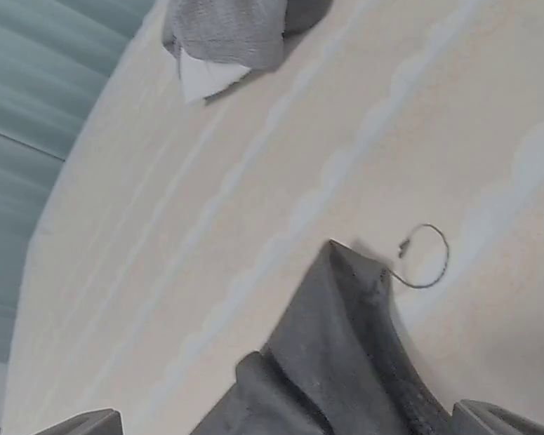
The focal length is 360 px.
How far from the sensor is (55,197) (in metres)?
1.09

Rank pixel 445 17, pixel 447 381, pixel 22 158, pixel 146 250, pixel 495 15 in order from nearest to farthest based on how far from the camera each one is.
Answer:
1. pixel 447 381
2. pixel 495 15
3. pixel 445 17
4. pixel 146 250
5. pixel 22 158

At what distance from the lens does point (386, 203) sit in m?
0.15

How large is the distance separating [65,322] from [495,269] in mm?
552

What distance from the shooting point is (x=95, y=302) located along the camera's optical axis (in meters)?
0.40

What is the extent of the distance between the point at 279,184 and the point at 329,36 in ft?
0.35

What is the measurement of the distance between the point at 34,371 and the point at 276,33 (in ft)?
2.37

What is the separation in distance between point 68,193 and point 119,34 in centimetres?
76.1

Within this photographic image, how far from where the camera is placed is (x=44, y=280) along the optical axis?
75.1 cm

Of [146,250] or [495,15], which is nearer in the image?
[495,15]

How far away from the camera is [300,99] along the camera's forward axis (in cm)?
22.5

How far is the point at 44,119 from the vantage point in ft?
4.38

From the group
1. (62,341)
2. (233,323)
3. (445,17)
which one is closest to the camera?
(445,17)

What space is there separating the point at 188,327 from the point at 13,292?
2053 millimetres

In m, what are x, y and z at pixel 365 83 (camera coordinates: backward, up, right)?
(-0.186, 0.073, 0.050)

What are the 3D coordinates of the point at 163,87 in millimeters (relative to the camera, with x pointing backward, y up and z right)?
(-480, 181, -150)

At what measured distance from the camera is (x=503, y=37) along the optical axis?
132 millimetres

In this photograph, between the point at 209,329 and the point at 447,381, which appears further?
the point at 209,329

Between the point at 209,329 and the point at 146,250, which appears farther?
the point at 146,250

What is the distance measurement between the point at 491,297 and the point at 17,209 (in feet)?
6.17

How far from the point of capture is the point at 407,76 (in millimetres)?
166

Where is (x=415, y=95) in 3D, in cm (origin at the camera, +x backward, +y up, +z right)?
(-15.9, 5.7, 6.7)

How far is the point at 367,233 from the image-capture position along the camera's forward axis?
0.15 metres
